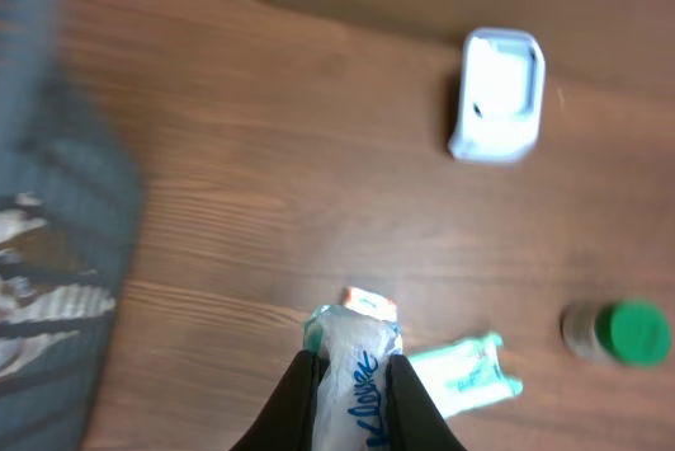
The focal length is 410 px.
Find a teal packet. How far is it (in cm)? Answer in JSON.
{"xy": [457, 369], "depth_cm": 44.6}
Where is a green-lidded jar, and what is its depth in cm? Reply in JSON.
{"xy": [618, 332], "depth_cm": 41.1}
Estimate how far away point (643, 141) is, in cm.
56.1
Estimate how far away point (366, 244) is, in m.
0.487
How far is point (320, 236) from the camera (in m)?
0.483
